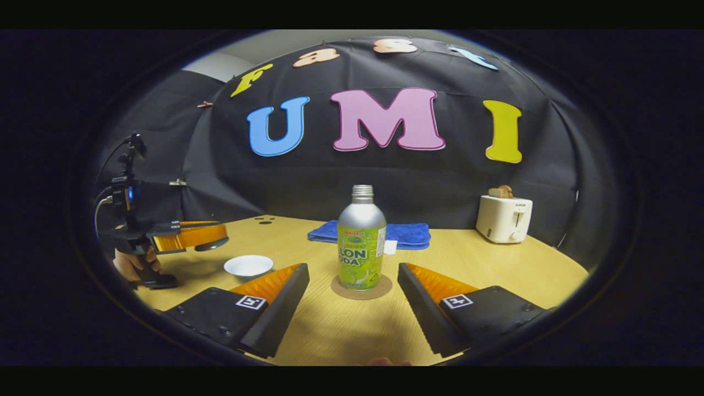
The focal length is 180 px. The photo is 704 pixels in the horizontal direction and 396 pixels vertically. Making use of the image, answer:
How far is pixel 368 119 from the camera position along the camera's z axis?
0.493 metres

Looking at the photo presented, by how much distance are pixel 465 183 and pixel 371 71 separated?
53.0 cm

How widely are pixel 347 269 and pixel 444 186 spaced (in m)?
0.427

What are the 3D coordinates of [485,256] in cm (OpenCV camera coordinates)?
(30.3, 14.1, 30.1)

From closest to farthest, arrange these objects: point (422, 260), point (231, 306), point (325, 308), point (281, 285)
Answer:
point (231, 306) → point (281, 285) → point (325, 308) → point (422, 260)

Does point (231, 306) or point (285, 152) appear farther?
point (285, 152)

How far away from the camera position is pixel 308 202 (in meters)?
0.650

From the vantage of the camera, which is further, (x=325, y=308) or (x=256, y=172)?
(x=256, y=172)

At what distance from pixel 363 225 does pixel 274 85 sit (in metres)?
0.766

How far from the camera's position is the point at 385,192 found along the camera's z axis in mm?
554

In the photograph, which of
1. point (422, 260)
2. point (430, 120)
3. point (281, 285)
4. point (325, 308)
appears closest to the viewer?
point (281, 285)

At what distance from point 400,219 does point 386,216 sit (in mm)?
48

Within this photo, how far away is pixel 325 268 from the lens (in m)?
0.318

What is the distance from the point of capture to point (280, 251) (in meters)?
0.392

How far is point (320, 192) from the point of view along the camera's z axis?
2.040 ft

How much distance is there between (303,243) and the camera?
1.469 ft

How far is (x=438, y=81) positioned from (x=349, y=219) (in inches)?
22.70

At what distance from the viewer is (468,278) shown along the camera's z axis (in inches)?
9.29

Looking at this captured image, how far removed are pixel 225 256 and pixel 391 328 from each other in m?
0.401

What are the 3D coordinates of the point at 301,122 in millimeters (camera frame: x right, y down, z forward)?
(-188, -326, 553)

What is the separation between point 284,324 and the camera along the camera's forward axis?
0.076m

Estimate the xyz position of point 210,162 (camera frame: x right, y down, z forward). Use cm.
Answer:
(-66.1, -21.1, 59.4)

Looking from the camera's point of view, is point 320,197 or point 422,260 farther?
point 320,197
